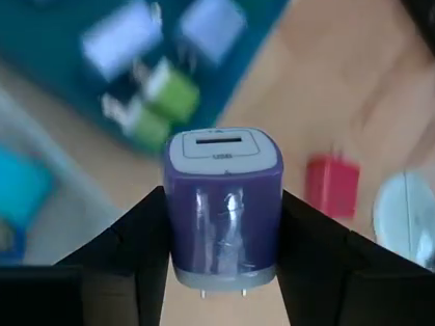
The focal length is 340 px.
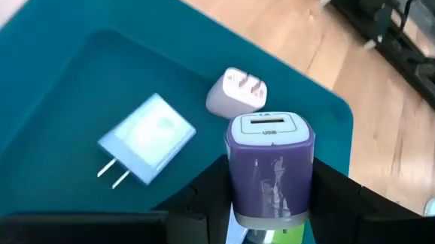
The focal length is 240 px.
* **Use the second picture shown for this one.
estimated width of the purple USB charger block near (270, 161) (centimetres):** 3
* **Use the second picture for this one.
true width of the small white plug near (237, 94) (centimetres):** 5
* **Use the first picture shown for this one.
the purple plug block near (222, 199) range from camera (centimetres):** 8
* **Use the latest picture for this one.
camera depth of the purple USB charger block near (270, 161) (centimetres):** 8
